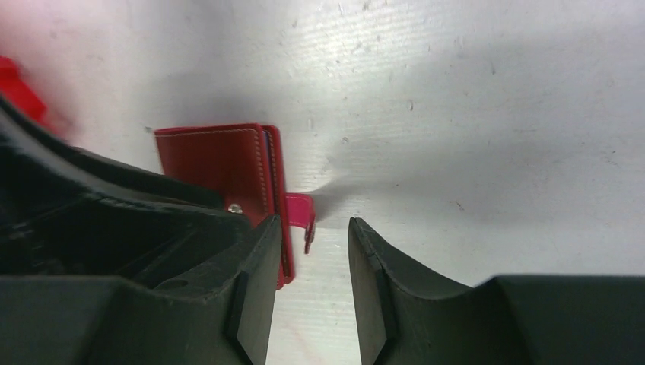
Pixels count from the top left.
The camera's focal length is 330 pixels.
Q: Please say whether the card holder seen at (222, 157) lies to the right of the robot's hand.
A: No.
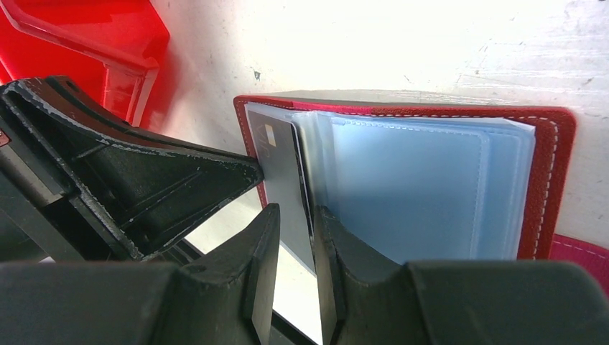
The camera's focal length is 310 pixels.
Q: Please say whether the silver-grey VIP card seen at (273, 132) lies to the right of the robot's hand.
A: No.
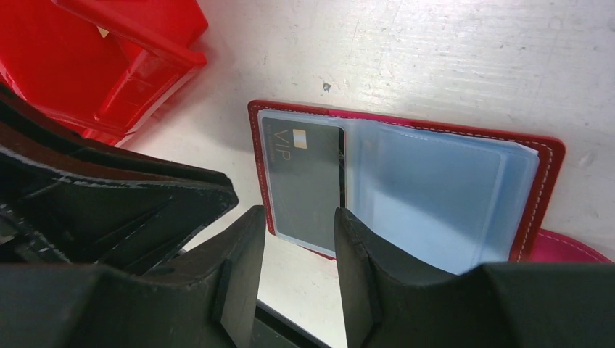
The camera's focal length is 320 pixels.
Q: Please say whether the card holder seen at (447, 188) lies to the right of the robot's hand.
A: Yes.
